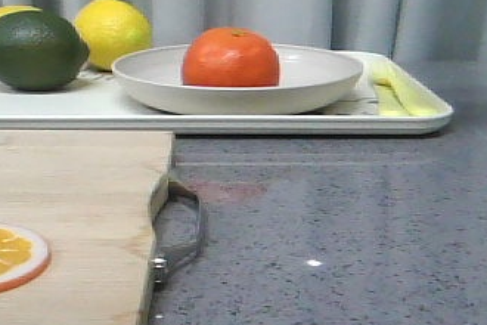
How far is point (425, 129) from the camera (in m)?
0.48
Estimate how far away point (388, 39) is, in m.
0.76
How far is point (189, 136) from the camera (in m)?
0.49
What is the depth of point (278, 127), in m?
0.48
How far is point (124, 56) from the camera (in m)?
0.65
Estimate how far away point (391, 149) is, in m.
0.49
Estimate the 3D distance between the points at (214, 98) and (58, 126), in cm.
10.6
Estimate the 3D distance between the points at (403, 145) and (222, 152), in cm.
12.2
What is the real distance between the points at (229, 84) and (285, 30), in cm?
29.1
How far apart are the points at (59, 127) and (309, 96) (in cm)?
17.0
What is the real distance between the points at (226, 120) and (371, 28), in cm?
33.8
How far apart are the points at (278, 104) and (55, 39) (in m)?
0.20
